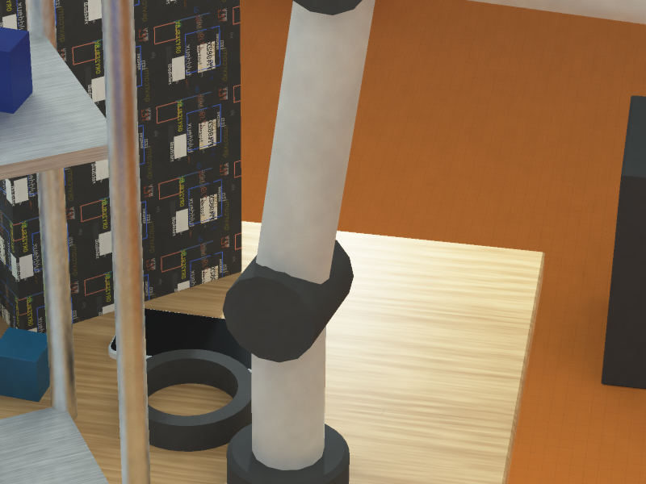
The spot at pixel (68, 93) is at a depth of 1.5 meters.
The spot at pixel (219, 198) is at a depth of 1.8 meters.
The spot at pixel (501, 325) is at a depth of 1.8 meters.
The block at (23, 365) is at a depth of 1.7 meters.
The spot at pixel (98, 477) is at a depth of 1.6 meters.
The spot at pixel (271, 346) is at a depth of 1.5 meters.
